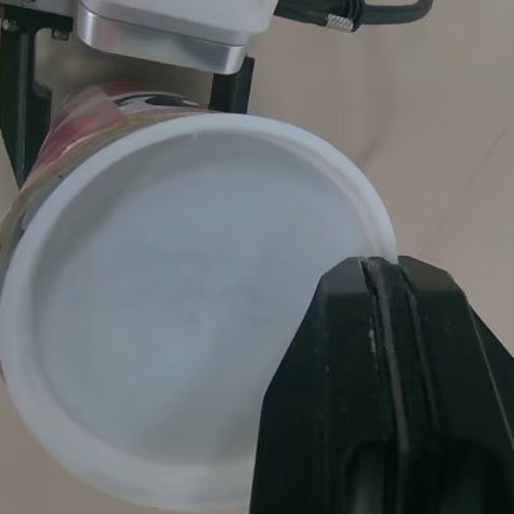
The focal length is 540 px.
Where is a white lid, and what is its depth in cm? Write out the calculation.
Location: (164, 271)
Endpoints: (71, 470), (285, 125)
Apparent size = sqrt((285 - 71)^2 + (470 - 125)^2) = 406 px
Actual size: about 6.7 cm
Depth = focal length * actual size / apparent size = 540 * 6.7 / 406 = 8.9 cm
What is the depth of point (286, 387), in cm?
6.4
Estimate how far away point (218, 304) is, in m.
0.10
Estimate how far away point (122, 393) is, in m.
0.09
